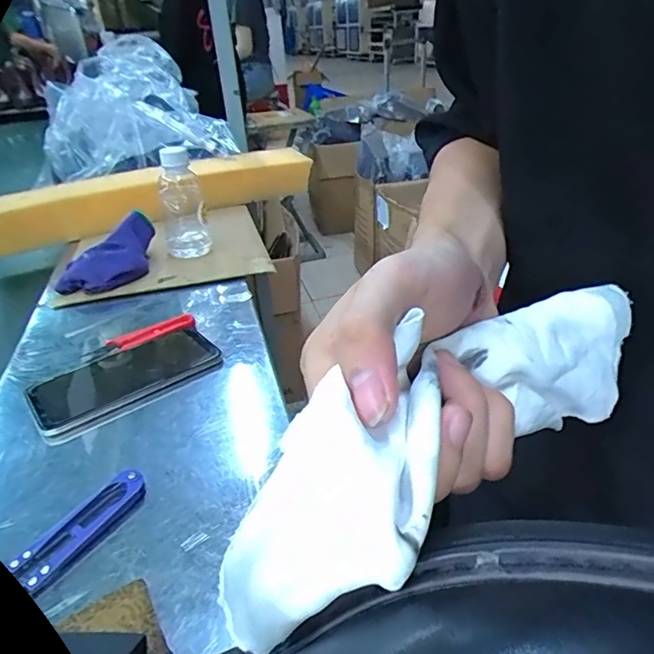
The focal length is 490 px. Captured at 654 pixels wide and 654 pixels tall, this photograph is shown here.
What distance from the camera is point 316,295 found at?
6.952 ft

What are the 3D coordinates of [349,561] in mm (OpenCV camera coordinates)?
(5, 56, 118)

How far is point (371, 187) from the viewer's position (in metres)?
1.838

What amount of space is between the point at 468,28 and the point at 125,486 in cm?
33.6

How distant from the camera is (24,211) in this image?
673mm

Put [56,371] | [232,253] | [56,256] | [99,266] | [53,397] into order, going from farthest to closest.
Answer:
[56,256] → [232,253] → [99,266] → [56,371] → [53,397]

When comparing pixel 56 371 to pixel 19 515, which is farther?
pixel 56 371

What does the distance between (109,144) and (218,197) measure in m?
0.276

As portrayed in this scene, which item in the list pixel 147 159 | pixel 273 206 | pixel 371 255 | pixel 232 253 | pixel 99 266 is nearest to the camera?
pixel 99 266

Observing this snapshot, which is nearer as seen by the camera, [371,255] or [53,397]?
[53,397]

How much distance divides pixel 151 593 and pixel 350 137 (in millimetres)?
2420

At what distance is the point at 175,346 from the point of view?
1.457 feet

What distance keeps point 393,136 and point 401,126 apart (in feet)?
1.138

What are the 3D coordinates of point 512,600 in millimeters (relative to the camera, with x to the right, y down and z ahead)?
(40, 58, 104)

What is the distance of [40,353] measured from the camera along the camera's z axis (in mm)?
457

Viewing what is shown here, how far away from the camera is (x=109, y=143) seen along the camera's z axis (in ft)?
2.885

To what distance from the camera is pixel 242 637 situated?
10.9cm

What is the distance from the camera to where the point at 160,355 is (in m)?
0.431

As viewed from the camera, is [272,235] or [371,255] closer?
[272,235]

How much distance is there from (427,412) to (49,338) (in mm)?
445

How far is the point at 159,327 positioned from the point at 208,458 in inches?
7.07

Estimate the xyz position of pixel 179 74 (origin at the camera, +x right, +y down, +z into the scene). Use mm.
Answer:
(-491, -839, 1625)

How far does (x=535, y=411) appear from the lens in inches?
7.78
